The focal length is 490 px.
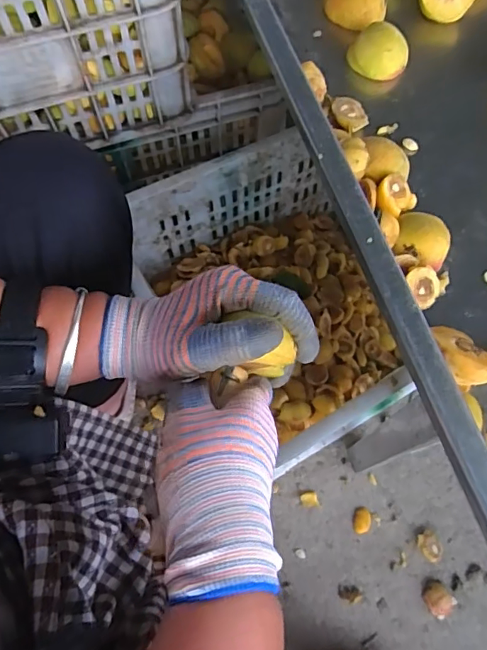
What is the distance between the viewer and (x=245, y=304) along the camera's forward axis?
310 mm

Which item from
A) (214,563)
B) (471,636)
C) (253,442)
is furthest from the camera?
(471,636)

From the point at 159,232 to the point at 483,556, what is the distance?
644mm

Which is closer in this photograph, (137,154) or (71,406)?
(71,406)

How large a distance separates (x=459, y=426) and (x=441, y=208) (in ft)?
0.72

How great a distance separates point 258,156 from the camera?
633 mm

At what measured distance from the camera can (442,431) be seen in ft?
1.01

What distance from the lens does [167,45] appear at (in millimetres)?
541

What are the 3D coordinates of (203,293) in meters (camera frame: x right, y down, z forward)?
(-0.025, -0.020, 0.313)

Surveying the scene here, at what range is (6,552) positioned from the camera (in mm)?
302

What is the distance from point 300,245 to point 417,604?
53.5 cm

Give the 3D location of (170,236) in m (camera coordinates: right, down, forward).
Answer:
(-0.101, -0.125, 0.693)

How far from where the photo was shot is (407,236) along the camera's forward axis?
395mm

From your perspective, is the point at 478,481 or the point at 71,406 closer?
the point at 478,481

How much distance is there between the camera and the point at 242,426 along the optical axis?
0.876 feet

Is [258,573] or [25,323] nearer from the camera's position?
[258,573]

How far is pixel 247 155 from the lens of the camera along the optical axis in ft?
2.06

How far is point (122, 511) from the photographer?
0.36 metres

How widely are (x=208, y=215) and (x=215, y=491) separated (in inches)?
20.09

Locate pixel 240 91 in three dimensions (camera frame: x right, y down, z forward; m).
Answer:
(-0.003, -0.319, 0.663)

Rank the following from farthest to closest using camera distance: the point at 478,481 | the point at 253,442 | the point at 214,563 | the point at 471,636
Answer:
the point at 471,636
the point at 478,481
the point at 253,442
the point at 214,563

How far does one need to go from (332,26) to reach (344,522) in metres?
0.65

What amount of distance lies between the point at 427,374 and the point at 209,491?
6.53 inches
